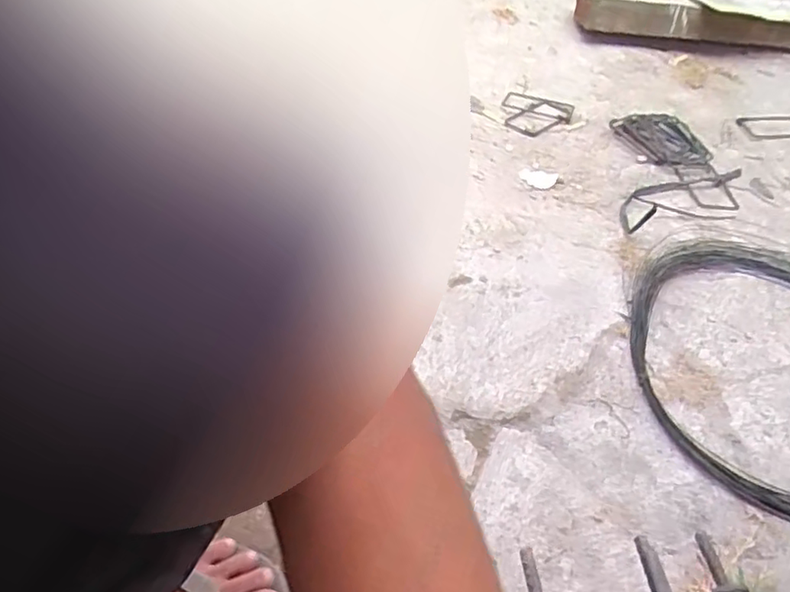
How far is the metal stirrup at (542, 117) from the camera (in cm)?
123.4
